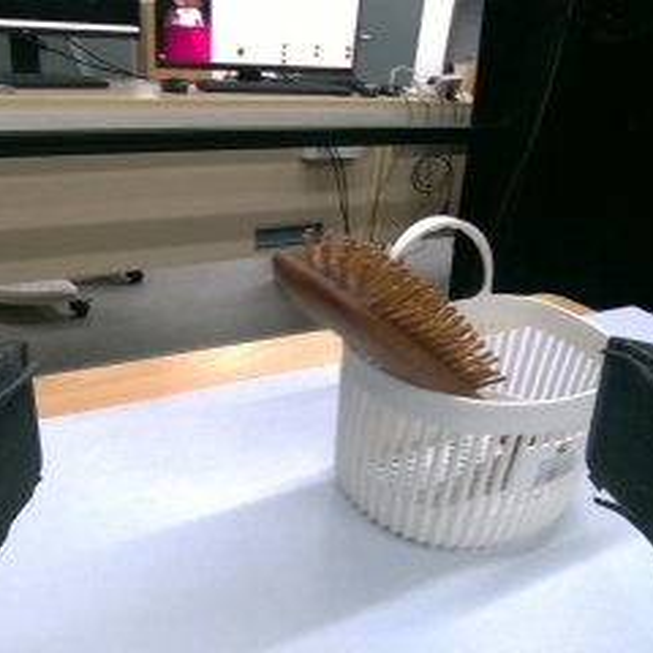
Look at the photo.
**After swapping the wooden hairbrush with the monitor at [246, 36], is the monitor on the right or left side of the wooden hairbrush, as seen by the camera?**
right

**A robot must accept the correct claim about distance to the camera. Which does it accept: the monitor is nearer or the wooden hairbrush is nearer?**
the wooden hairbrush is nearer

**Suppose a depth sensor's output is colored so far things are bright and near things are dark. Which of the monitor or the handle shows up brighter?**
the monitor

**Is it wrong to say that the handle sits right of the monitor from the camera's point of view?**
no

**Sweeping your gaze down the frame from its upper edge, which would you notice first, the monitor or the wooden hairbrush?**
the monitor

